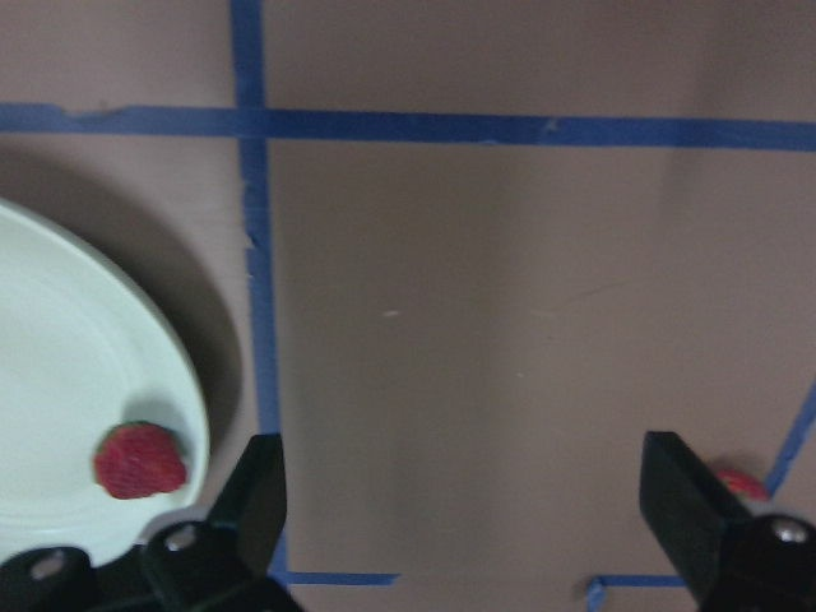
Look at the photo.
Operator: Would the plate at (x=92, y=357) remain out ahead of the end effector after it moves 4.7cm forward? True or false?
Robot: true
Operator: The strawberry at (x=137, y=462): offset from the fingertips, in the hand frame?
Robot: Move 12.4cm left, 3.9cm down and 6.6cm forward.
Operator: Relative to where the hand is now, is the plate at (x=92, y=357) left or right?
Robot: The plate at (x=92, y=357)? left.
